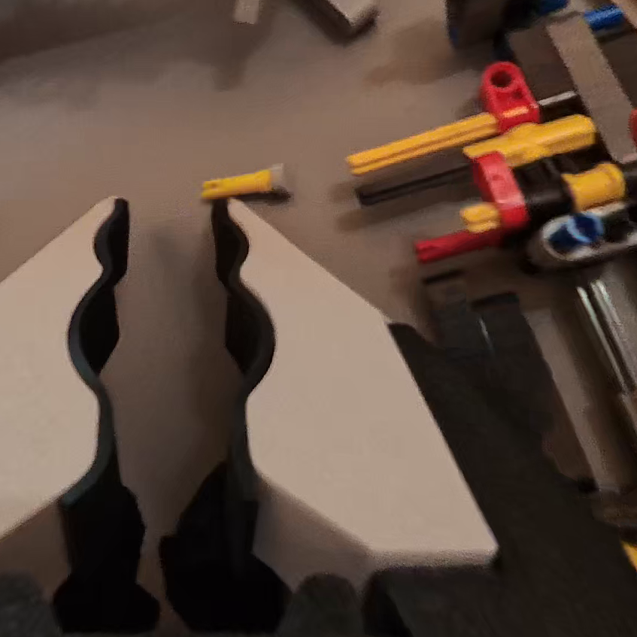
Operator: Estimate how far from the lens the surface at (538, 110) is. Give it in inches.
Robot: 5.5 inches
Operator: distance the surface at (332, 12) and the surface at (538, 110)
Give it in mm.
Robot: 55 millimeters
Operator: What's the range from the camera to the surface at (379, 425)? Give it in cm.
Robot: 8.3 centimeters
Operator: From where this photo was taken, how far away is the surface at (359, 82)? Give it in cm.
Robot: 15.4 centimeters
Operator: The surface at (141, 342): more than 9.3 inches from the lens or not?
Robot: no
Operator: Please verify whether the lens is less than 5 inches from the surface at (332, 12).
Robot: no
